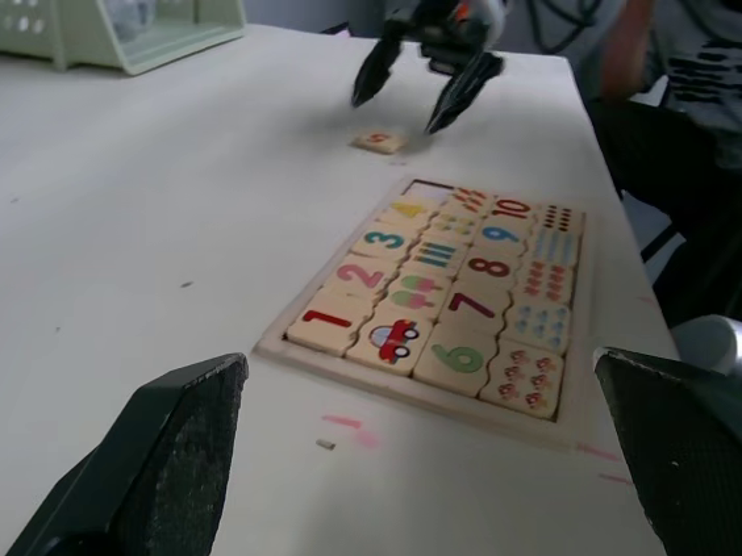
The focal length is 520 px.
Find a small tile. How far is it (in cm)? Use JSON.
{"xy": [392, 338], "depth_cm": 21.8}
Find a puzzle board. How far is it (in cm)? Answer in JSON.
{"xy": [450, 305], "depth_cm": 23.8}
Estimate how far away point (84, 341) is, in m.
0.21
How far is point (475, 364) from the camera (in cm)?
20.8
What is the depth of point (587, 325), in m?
0.24
